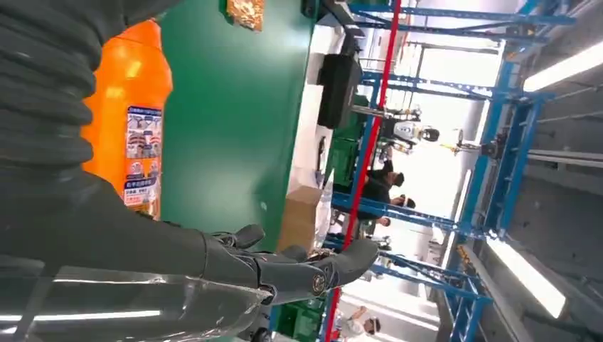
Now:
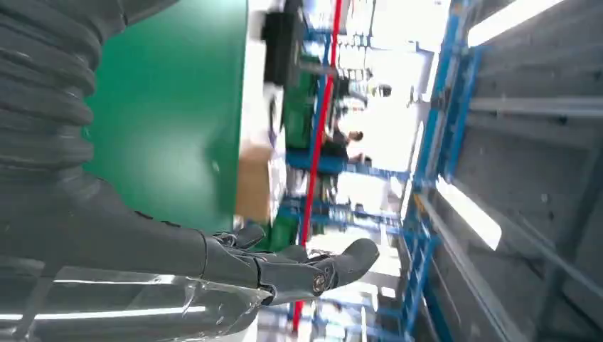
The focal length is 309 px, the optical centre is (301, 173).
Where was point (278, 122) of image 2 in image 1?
[325, 162]
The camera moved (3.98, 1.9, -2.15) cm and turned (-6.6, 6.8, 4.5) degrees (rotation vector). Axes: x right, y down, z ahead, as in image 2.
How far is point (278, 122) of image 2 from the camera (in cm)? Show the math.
Same point in image 1: (325, 162)
Lens distortion: small
Without the rotation = (325, 162) rotated by (6.6, -6.8, -4.5) degrees = (286, 126)
Shift in x = 286 - 278 = 8 px, too small to triangulate
Depth ≈ 148.5 cm
